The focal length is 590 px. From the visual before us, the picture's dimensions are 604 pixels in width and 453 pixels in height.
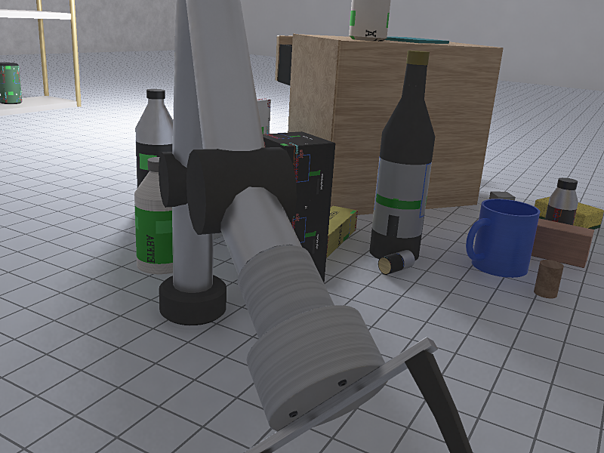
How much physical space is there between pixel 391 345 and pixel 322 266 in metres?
0.143

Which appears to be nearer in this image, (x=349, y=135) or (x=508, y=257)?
(x=508, y=257)

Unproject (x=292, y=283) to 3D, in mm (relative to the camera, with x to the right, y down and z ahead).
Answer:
(-6, 34, 352)

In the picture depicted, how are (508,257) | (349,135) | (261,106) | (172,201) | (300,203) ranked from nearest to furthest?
(172,201)
(300,203)
(508,257)
(261,106)
(349,135)

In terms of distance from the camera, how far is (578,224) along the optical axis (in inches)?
42.01

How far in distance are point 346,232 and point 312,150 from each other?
0.970 feet

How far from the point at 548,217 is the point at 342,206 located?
347mm

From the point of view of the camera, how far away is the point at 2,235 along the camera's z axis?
2.924ft

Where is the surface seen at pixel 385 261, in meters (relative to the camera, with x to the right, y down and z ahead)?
(0.117, 0.049, 0.836)

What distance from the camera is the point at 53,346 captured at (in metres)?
0.616

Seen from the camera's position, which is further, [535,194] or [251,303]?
[535,194]

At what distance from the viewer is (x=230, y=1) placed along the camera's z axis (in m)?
0.478

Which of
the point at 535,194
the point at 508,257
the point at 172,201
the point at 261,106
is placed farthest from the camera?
the point at 535,194

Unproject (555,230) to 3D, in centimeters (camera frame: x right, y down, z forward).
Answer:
(39.0, 0.6, 91.6)

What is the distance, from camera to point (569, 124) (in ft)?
7.504

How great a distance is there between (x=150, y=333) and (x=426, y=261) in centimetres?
43.5

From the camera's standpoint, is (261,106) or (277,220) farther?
(261,106)

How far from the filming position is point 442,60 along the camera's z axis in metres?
1.051

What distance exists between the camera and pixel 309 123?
1.088 metres

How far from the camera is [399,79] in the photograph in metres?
1.028

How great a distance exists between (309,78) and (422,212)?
1.176 feet

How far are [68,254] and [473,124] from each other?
2.465 feet

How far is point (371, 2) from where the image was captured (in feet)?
3.272
